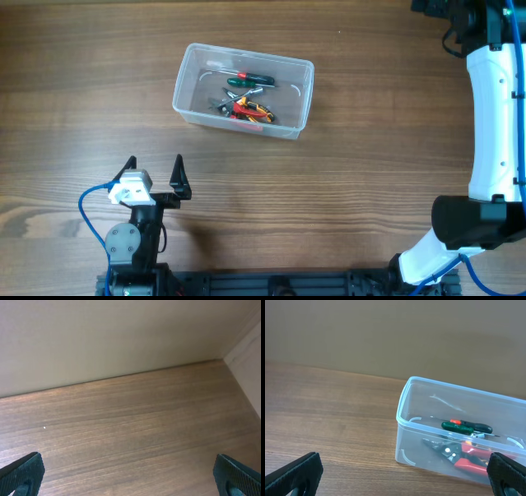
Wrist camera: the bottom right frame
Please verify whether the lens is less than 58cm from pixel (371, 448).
Yep.
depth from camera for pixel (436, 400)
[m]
About 0.411m.
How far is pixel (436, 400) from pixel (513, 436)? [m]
About 0.208m.
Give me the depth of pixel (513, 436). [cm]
About 40.9cm.
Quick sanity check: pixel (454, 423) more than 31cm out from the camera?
Yep.
